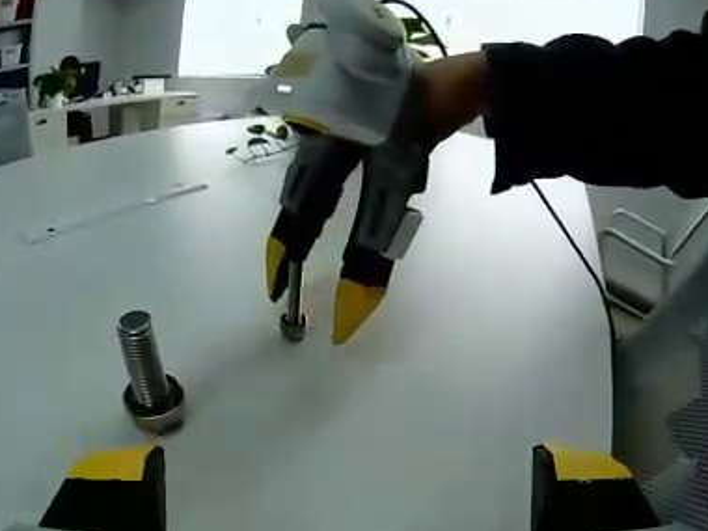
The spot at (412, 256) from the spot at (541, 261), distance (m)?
I'd say 0.188 meters.
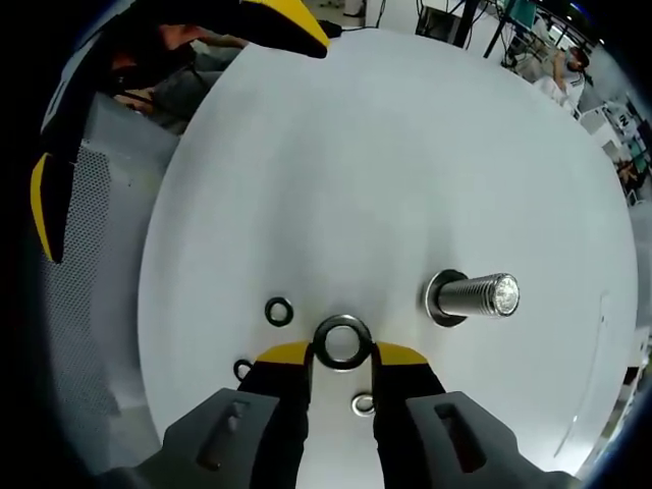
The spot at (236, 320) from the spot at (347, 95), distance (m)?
I'd say 0.215 meters.
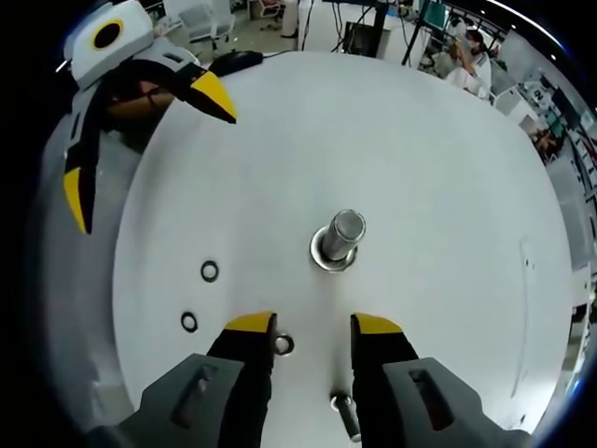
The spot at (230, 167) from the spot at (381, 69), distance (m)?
I'd say 0.367 meters.
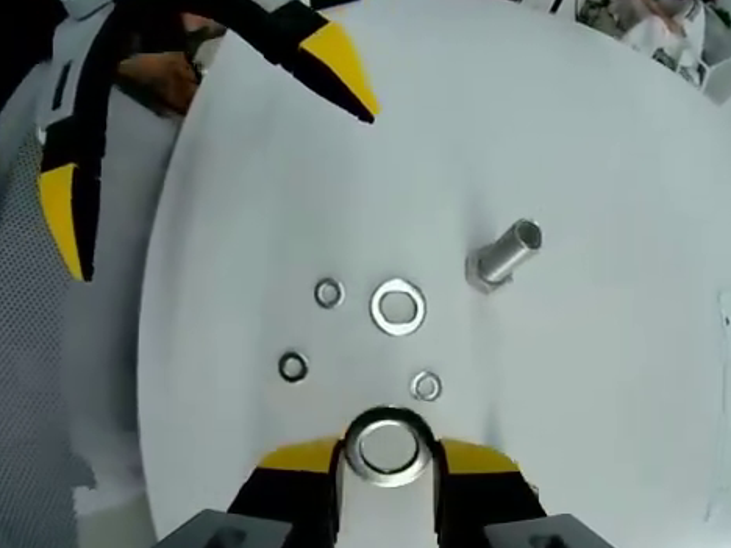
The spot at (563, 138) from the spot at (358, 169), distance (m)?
I'd say 0.197 meters.
